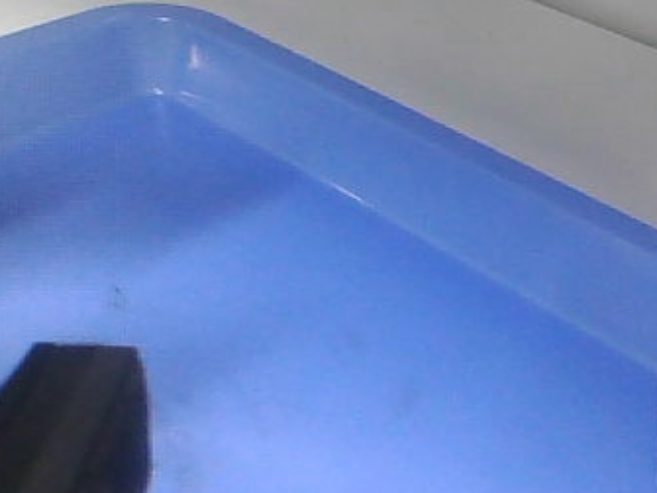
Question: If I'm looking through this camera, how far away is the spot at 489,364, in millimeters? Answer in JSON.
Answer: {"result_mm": 275}

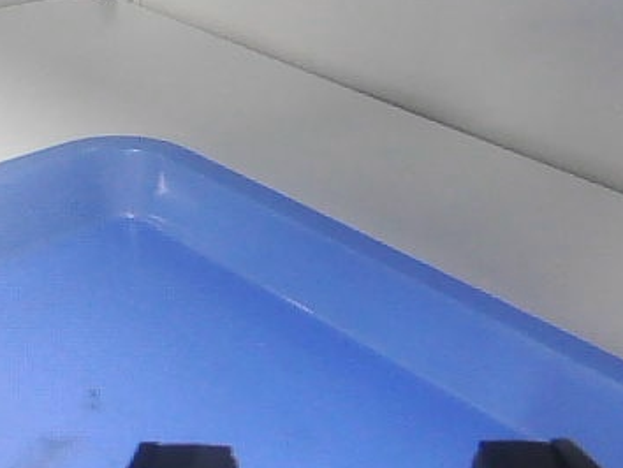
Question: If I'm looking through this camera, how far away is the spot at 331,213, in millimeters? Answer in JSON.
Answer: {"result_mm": 403}

